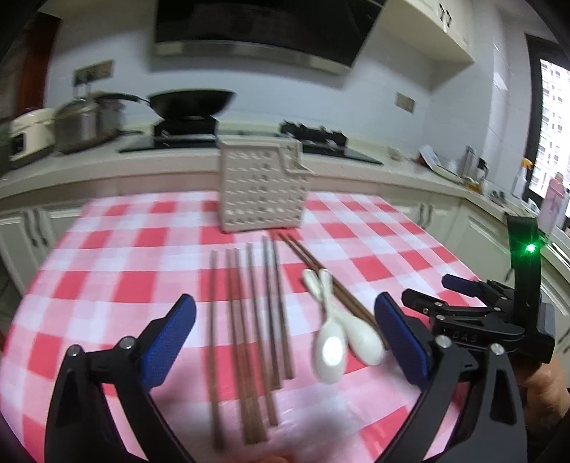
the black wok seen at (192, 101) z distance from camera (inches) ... 20.7
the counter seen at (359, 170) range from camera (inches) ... 22.5
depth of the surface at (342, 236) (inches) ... 15.9
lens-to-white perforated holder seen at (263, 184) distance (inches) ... 13.2
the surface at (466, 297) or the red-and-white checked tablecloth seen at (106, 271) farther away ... surface at (466, 297)
